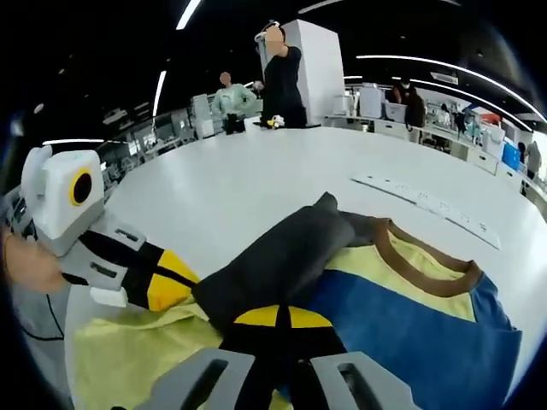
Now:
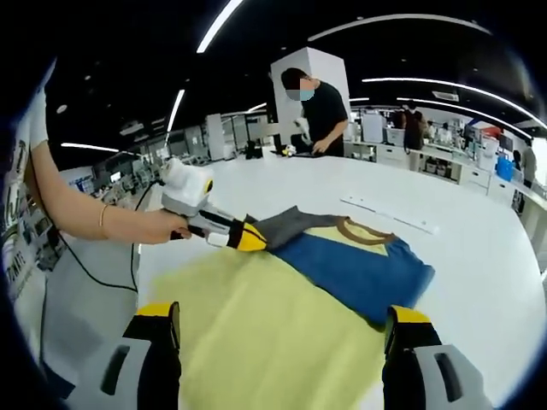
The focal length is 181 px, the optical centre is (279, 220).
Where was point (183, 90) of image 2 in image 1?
[165, 72]
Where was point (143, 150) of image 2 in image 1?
[129, 138]
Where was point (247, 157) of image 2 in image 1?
[228, 132]
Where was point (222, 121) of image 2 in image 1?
[209, 102]
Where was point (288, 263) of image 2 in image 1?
hidden
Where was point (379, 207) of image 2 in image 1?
[417, 196]
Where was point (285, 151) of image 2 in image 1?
[271, 122]
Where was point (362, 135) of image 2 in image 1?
[359, 109]
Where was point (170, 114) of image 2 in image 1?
[154, 98]
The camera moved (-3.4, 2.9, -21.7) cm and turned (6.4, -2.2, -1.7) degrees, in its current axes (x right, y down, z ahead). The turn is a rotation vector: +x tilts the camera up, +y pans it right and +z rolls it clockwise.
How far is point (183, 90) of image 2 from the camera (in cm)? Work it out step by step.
Match in image 1: (165, 72)
Lens distortion: too large to triangulate
Depth by eye ≈ 306.6 cm
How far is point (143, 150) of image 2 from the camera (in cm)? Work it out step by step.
Match in image 1: (129, 138)
Lens distortion: too large to triangulate
Depth by eye ≈ 405.1 cm
